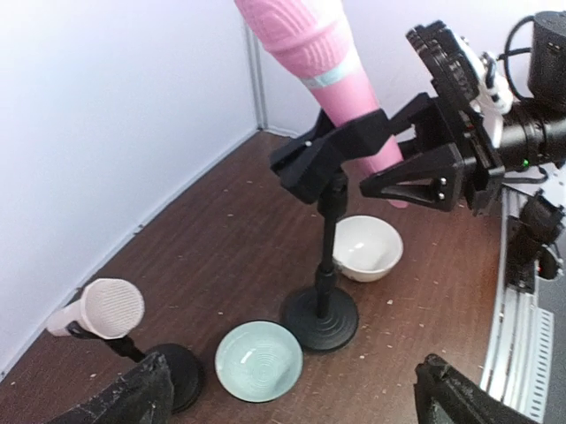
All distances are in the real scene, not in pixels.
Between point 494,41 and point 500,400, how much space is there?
656 mm

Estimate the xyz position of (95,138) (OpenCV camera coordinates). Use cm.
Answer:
(-37.4, -15.9, 47.2)

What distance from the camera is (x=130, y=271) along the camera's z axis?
1.720ft

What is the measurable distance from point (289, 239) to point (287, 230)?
0.080 feet

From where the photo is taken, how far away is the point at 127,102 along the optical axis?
0.507 m

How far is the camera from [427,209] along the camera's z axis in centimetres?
58.7

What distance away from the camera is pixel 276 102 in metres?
0.849

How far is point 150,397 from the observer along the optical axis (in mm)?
77

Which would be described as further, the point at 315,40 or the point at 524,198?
the point at 524,198

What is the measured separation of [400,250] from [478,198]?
0.264 meters

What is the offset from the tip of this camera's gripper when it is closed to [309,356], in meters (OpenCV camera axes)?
(0.027, 0.142, 0.306)

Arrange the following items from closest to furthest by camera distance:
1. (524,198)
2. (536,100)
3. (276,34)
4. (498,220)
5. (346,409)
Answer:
1. (276,34)
2. (536,100)
3. (346,409)
4. (498,220)
5. (524,198)

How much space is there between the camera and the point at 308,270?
1.657ft

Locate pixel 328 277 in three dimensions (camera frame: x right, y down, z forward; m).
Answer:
(0.044, 0.066, 0.340)

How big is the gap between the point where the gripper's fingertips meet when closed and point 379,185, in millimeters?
158

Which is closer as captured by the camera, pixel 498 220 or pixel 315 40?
pixel 315 40

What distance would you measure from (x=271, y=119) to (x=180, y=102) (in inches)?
13.59

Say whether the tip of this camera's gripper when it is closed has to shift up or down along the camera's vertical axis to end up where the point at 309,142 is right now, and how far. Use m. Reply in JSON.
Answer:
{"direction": "up", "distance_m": 0.103}

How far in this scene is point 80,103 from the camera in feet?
1.384

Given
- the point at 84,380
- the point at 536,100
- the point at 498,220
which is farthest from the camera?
the point at 498,220

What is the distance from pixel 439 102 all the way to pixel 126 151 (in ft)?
1.896

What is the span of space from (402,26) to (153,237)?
0.712 m

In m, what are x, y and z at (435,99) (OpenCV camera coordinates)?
(0.112, -0.094, 0.198)

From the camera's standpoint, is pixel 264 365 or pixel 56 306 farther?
pixel 56 306

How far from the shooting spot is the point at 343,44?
0.135m

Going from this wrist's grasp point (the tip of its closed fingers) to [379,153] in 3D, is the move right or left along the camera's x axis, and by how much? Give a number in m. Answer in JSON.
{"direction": "right", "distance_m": 0.061}

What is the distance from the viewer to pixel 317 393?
358 mm
